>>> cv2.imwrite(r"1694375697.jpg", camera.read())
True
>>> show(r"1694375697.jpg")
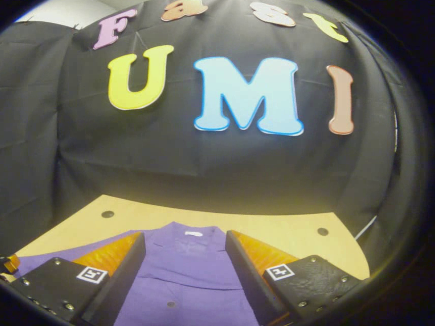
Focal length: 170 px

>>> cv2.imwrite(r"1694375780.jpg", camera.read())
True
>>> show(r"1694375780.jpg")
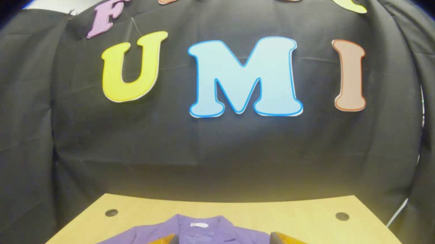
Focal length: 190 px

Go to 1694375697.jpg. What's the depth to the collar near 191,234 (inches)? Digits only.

17.6

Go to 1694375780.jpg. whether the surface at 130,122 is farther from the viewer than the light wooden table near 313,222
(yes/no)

yes

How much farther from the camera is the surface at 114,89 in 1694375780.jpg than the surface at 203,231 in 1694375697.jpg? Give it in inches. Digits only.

4.3

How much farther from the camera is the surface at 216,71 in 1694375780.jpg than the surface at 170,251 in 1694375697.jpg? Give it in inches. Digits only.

6.6

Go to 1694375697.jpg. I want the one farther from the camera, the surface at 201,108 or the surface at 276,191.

surface at 276,191

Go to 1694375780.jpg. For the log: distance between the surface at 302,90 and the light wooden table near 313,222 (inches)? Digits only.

18.1

